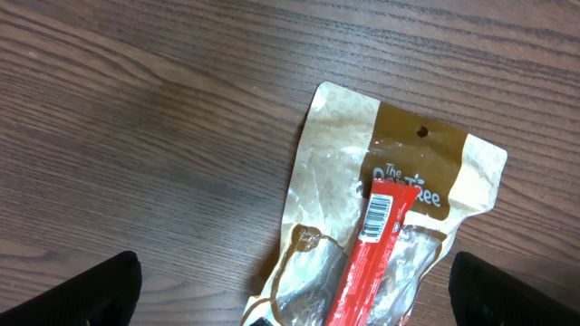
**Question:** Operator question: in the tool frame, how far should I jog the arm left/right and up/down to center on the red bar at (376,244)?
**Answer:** right 58 mm; down 63 mm

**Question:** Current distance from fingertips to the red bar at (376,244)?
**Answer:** 119 mm

